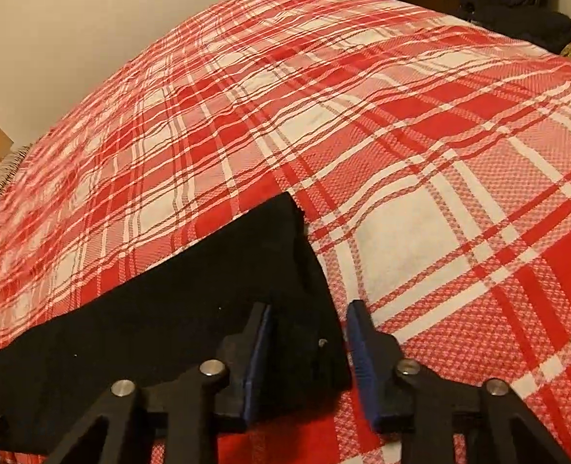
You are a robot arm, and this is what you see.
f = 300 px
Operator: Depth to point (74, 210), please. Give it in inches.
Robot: 15.4 inches.
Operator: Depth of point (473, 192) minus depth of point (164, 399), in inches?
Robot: 1.8 inches.
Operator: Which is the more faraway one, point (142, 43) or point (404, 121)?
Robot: Point (142, 43).
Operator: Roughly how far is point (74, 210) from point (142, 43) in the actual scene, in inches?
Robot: 75.9 inches.
